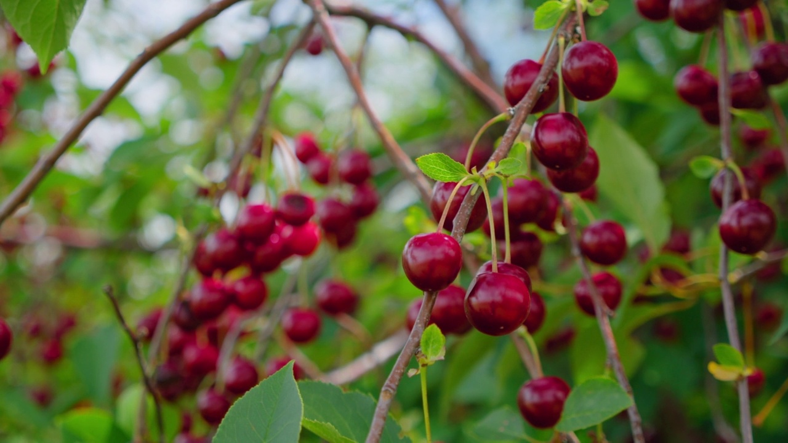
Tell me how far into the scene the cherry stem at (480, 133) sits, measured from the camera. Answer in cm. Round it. 29 cm.
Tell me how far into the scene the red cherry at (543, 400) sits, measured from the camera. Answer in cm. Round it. 31 cm.
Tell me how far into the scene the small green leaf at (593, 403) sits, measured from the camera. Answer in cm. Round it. 29 cm.
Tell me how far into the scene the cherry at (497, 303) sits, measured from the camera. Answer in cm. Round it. 26 cm.
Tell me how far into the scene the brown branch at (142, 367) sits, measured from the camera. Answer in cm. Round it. 34 cm.
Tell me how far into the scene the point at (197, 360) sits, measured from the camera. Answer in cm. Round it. 45 cm.
